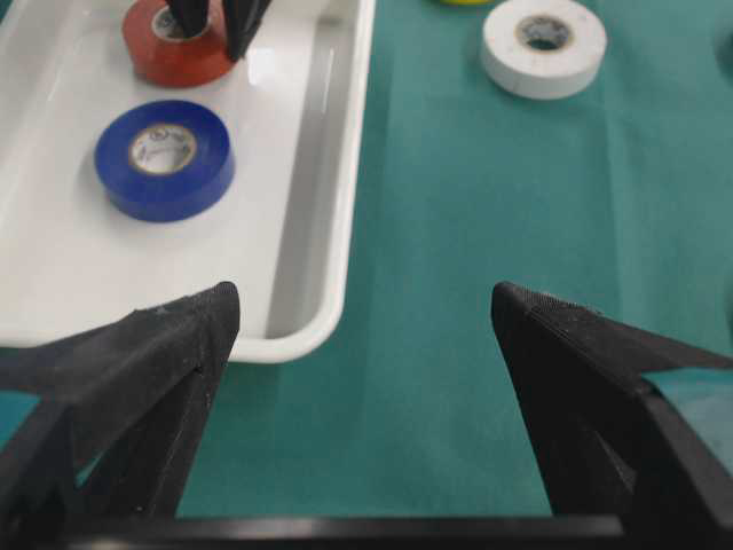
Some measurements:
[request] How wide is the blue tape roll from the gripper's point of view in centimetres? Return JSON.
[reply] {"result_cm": 7.3}
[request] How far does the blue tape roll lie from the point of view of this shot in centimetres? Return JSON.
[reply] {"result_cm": 42.0}
